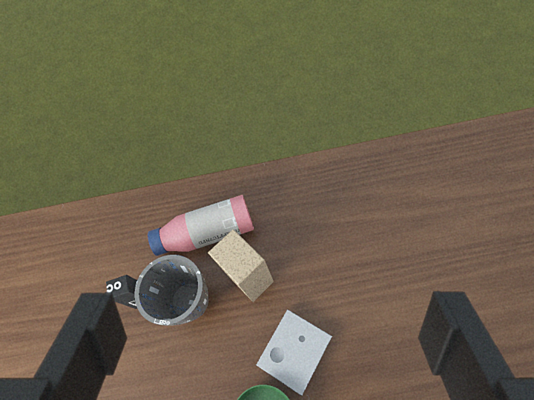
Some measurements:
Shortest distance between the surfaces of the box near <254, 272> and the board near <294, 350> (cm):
3
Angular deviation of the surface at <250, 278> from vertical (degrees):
1
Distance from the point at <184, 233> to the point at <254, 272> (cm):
11
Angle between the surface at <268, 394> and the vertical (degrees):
90
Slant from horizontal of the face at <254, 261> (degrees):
1
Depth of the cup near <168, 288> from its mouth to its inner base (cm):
6
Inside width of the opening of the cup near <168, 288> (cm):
6
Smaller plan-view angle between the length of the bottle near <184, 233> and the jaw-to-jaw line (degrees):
17
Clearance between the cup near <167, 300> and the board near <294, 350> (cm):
7
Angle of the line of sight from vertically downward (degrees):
26
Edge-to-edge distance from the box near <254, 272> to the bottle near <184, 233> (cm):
2
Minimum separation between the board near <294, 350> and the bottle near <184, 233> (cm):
10
